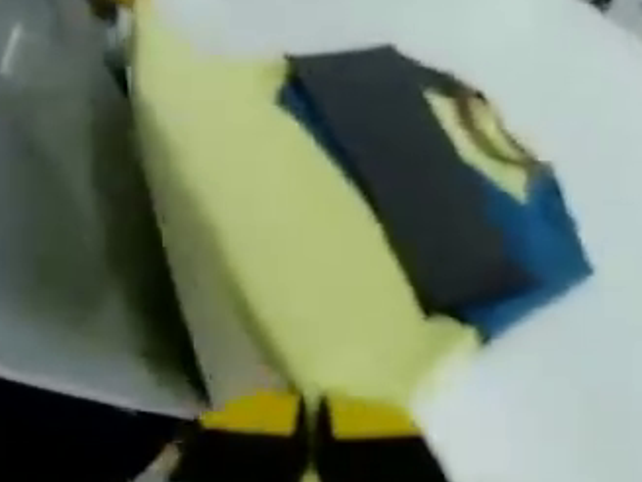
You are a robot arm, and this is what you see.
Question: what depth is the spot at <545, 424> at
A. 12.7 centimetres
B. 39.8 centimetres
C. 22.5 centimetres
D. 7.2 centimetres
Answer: C

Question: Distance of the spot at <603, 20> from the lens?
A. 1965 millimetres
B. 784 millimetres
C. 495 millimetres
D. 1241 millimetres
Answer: B

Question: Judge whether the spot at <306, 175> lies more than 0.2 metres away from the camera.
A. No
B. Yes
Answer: B

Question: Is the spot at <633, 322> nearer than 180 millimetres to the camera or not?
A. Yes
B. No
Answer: B

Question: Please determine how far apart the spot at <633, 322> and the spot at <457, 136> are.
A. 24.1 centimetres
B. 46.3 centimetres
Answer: A

